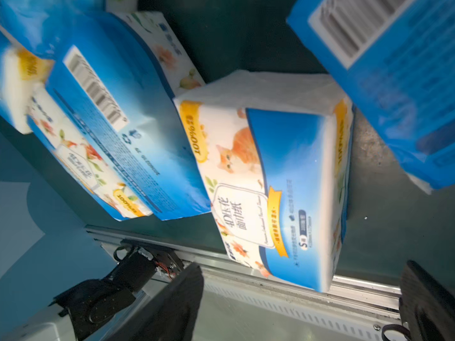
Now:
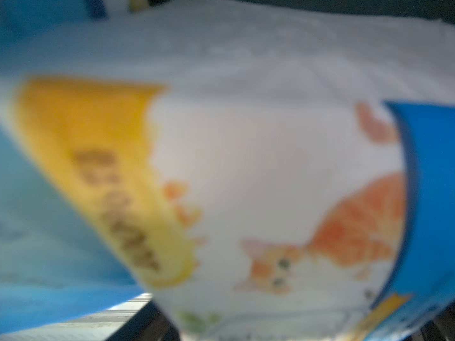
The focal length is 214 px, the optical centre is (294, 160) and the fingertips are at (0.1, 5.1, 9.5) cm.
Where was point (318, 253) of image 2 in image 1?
[235, 154]
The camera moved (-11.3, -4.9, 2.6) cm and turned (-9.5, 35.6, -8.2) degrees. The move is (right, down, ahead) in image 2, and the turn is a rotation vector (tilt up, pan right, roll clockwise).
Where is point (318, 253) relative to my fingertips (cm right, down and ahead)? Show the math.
Same point in image 1: (235, 154)
Lens distortion: small
Corrected for the turn = (235, 154) rotated by (9.5, -35.6, 8.2) degrees = (30, 77)
Parallax in x = 30 - 318 = -288 px
Pixels from centre = 30 - 294 = -264 px
Depth = (focal length * move right - pixels from centre * move ahead) / parallax = (214 * (-11.3) - (-264) * 2.6) / (-288) = (-2418.2 - (-686.4)) / (-288) = -1731.8 / (-288) = 6.0 cm
Right of the camera ~ 0.7 cm
Down from the camera ~ 2.4 cm
Offset = (right, down, depth) - fingertips = (0.7, 2.4, 6.0) - (0.1, 5.1, 9.5) = (0.6, -2.7, -3.5) cm
Between the fingers? no
